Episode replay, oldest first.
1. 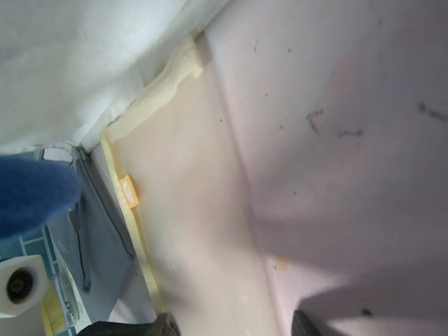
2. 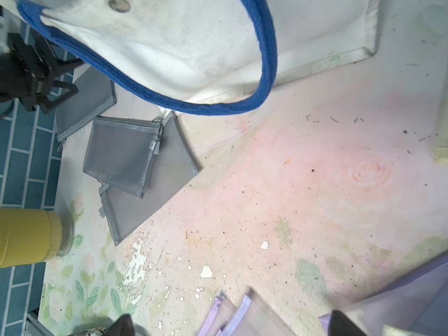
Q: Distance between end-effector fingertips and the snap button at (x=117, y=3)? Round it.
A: 18 centimeters
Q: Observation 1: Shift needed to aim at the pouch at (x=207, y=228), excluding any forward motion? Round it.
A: left 1 centimeter, up 2 centimeters
